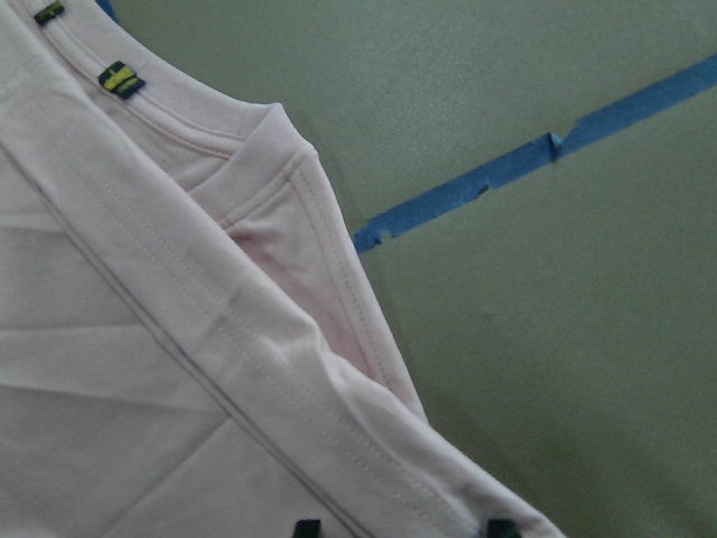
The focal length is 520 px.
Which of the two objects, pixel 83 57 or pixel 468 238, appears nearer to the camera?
pixel 468 238

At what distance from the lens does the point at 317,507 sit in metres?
0.155

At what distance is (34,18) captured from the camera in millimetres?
215

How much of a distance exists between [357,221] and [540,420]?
0.282 ft

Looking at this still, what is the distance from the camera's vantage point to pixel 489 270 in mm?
169

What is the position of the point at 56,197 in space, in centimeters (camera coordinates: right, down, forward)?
(-11.3, -2.6, 19.2)

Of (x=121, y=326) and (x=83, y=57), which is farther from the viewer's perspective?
(x=83, y=57)

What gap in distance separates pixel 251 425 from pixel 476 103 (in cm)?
13.4

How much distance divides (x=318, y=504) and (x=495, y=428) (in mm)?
58

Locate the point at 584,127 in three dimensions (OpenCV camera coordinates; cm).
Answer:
(7.7, -4.8, 17.8)

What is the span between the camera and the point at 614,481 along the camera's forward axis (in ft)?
0.489

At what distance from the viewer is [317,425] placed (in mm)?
156

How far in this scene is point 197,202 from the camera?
18.6cm

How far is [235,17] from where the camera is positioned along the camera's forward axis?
20.6 cm

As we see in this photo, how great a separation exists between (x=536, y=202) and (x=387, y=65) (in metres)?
0.075

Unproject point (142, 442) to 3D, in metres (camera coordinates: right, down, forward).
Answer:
(-0.070, 0.056, 0.167)

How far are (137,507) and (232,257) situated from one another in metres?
0.084

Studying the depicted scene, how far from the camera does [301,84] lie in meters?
0.195

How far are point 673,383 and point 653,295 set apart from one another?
2.7 centimetres

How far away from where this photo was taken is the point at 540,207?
17.2 centimetres
